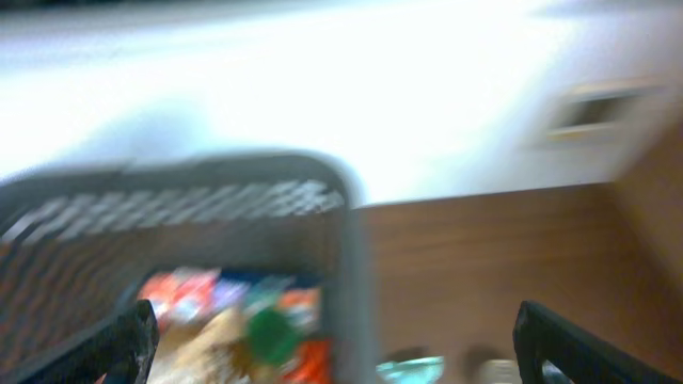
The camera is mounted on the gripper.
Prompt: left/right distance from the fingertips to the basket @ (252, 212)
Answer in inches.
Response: About 4.7 in to the left, I think.

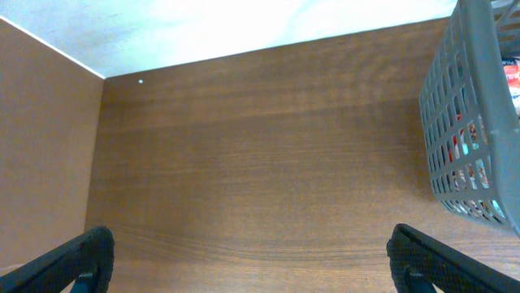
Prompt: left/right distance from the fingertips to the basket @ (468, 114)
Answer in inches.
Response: About 6.8 in to the right, I think.

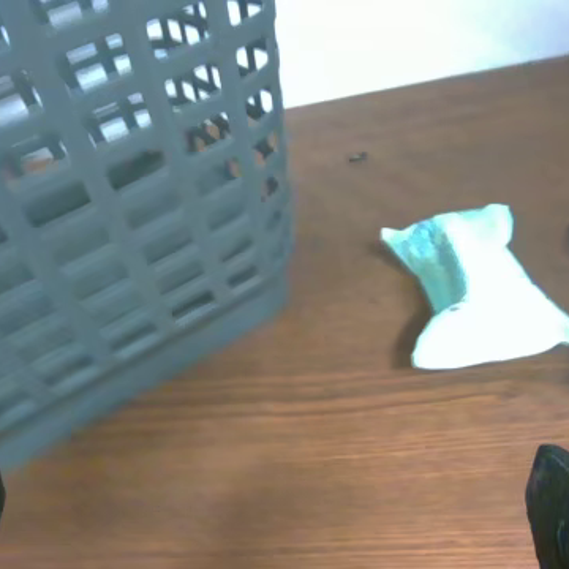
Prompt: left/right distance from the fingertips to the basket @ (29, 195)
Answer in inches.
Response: About 3.8 in to the left, I think.

